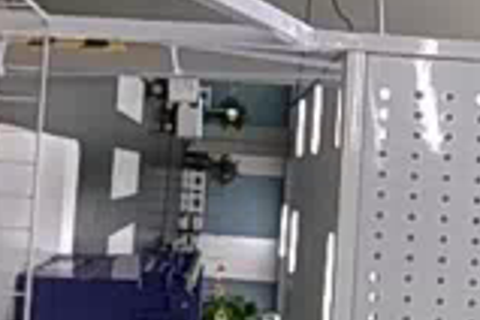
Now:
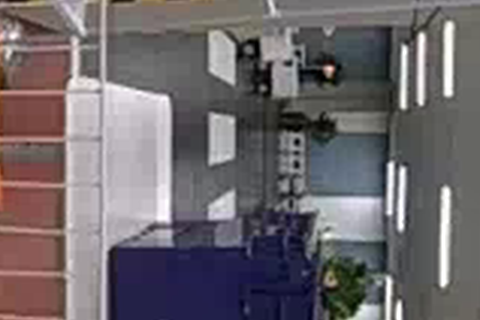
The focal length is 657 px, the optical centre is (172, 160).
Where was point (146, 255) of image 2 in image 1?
[49, 283]
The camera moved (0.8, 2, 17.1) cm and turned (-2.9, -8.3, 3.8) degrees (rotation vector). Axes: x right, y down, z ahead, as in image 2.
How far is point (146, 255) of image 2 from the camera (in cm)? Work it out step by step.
In image 1: (49, 283)
Lens distortion: small
With the camera's turn undone = (49, 283) rotated by (2.9, 8.3, -3.8) degrees = (153, 252)
Parallax in x = 153 - 146 = 7 px, too small to triangulate
Depth by eye: about 103.1 cm
